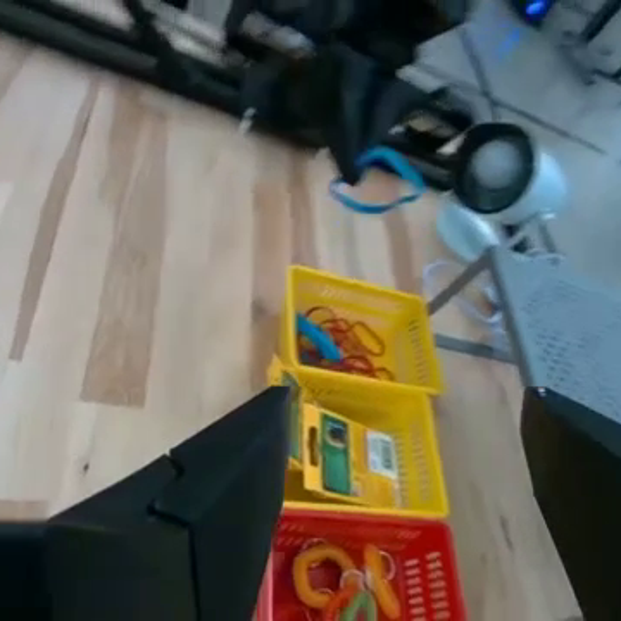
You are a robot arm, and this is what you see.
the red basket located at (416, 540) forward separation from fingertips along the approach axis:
26.1 cm.
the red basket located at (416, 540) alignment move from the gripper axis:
4.0 cm to the right; 27.2 cm down.
